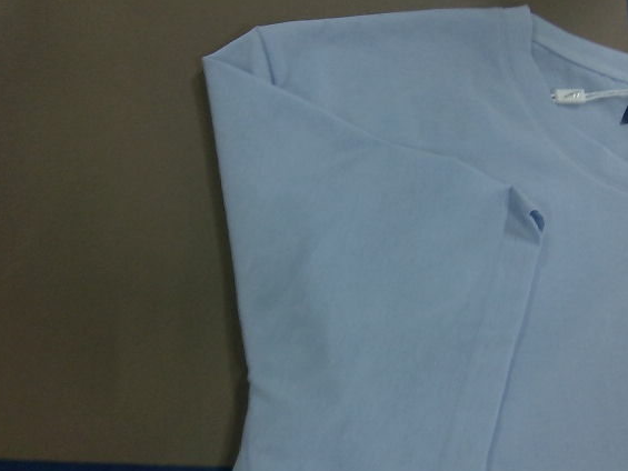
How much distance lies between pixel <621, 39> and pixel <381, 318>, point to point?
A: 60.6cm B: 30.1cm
B
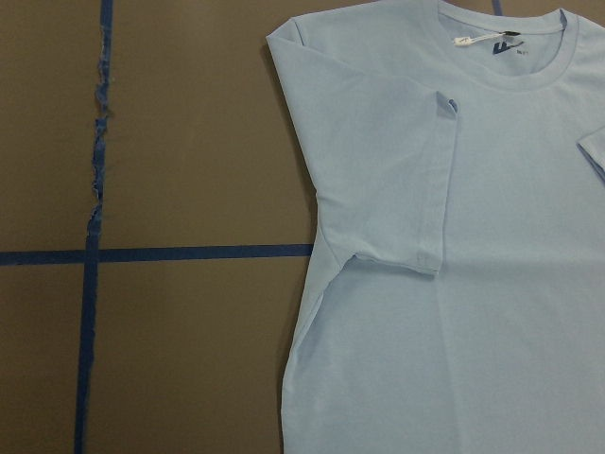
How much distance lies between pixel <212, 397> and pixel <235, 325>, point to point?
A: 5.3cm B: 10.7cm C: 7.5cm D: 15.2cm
A
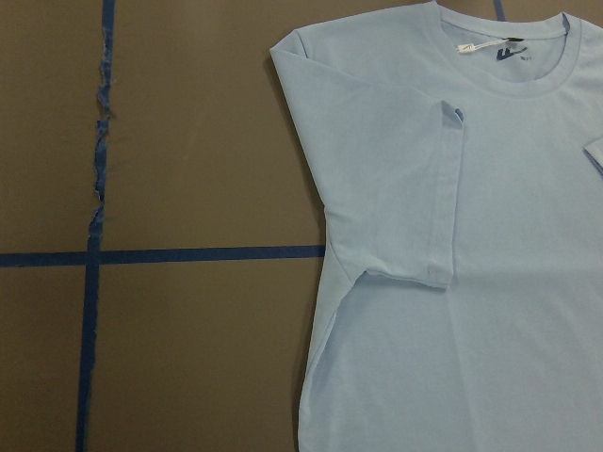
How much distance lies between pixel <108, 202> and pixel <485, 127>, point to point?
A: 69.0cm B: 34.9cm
B
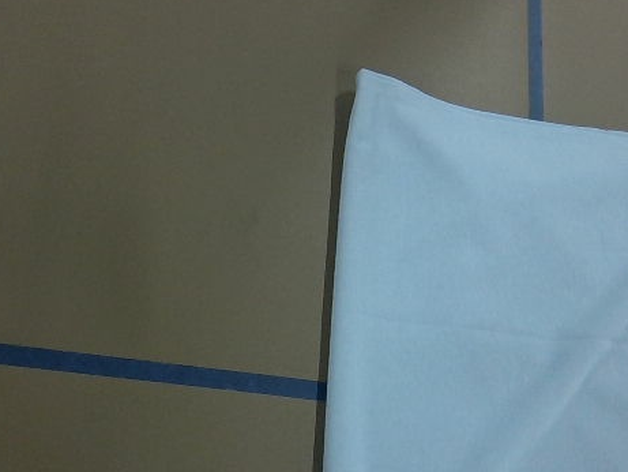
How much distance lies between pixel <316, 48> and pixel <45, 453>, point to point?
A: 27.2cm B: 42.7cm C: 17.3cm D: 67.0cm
A
